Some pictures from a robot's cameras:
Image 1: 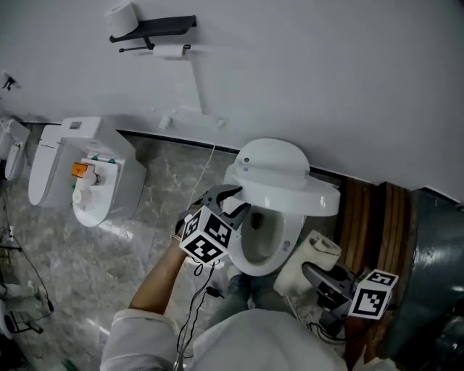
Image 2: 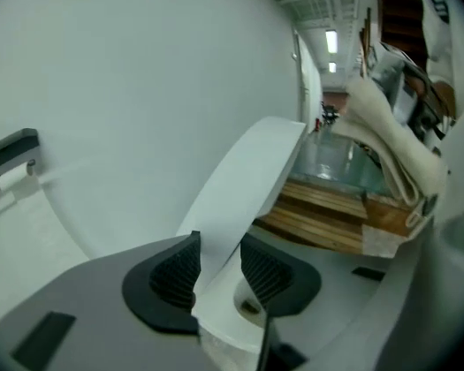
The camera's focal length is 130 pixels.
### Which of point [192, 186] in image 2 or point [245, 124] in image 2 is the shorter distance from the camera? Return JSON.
{"value": "point [192, 186] in image 2"}

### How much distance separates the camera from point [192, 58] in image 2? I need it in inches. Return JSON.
{"value_in": 15.5}

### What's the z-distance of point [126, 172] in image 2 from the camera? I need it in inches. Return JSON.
{"value_in": 14.7}

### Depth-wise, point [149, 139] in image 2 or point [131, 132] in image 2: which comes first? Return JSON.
{"value": "point [131, 132] in image 2"}

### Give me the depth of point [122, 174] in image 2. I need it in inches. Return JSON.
{"value_in": 14.3}

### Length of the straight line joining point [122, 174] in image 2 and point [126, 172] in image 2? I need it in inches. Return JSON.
{"value_in": 0.7}

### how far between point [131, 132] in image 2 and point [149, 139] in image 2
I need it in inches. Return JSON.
{"value_in": 2.7}

